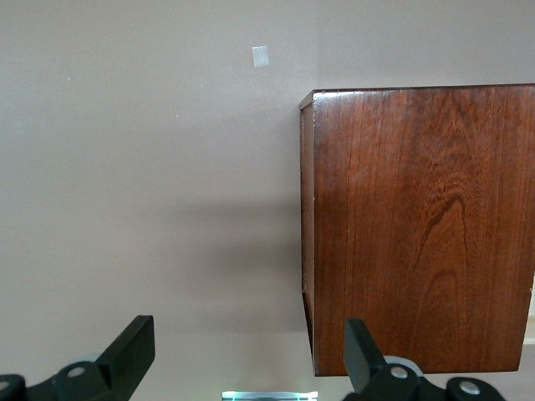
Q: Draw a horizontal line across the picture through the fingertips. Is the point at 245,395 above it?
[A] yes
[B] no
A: B
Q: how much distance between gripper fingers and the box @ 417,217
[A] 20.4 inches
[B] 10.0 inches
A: B
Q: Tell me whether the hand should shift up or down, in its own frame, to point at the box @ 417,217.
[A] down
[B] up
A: B
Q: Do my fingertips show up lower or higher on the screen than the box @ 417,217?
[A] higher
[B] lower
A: B
